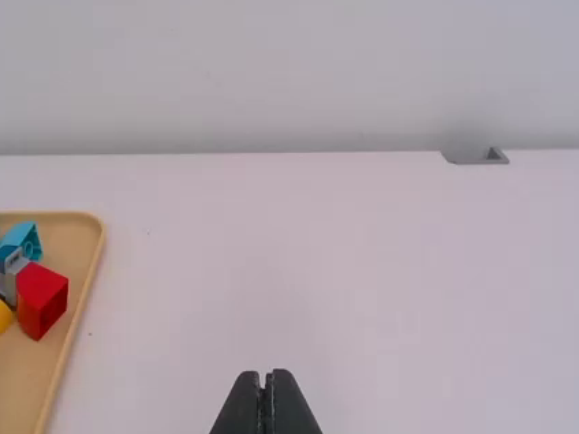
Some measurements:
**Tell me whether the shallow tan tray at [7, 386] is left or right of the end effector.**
left

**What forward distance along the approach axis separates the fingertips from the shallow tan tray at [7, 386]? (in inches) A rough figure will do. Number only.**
7

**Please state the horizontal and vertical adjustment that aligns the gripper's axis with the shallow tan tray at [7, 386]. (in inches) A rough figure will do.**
left by 6, down by 6

